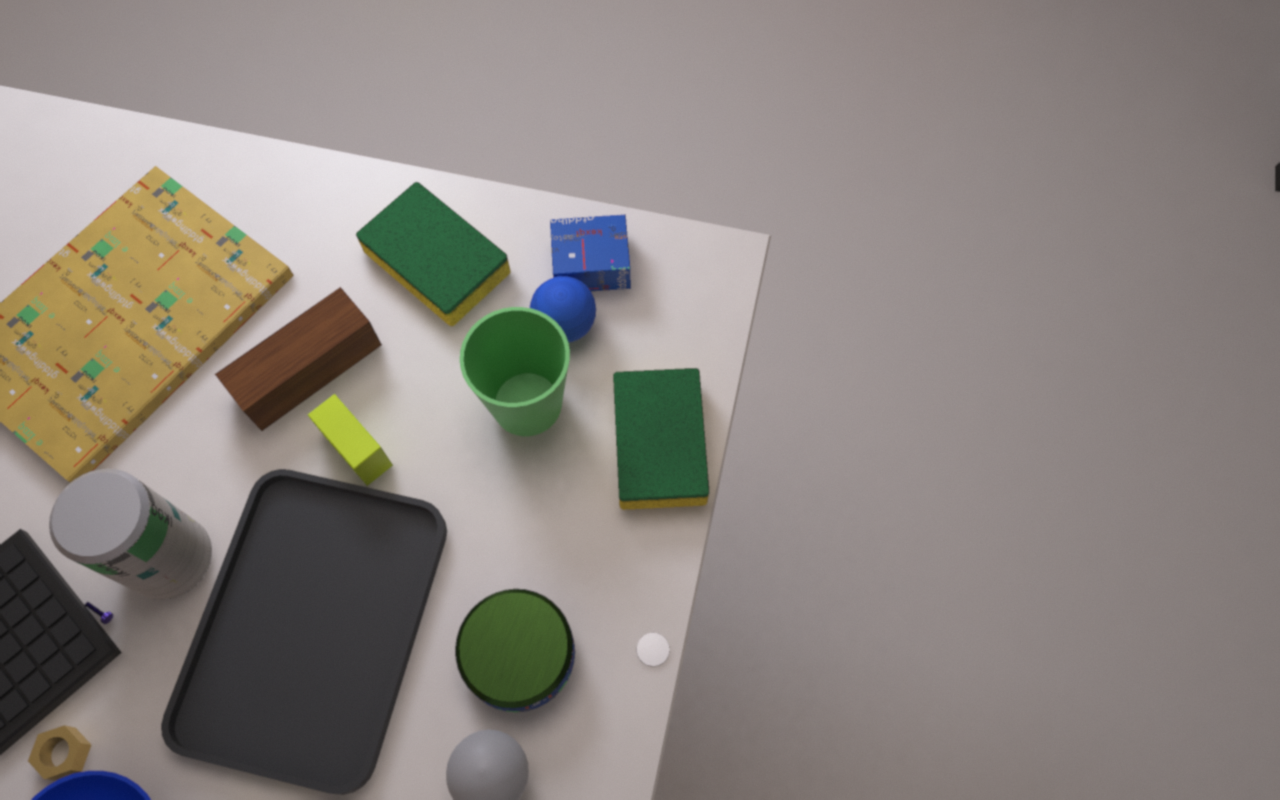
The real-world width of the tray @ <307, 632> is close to 16 centimetres.
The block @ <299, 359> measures 6 centimetres across.
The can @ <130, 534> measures 7 centimetres across.
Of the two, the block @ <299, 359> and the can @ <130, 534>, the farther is the block.
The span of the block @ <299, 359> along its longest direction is 12 centimetres.
